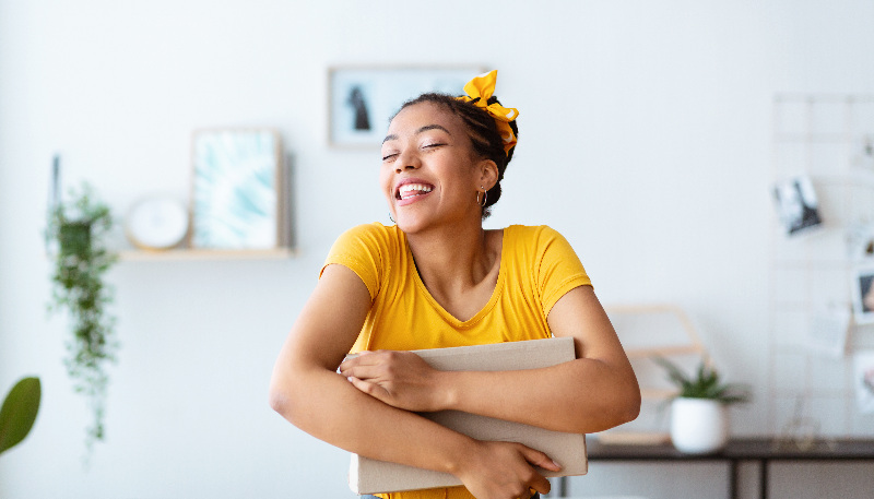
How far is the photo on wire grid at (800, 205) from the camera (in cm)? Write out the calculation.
Edge pixels: (788, 178), (805, 230)
Actual size ≈ 21.4 cm
Size in the image = sqrt((805 - 788)^2 + (230 - 178)^2) = 55 px
Focal length ≈ 720 px
Depth = focal length * actual size / size in the image = 720 * 21.4 / 55 = 280.1 cm
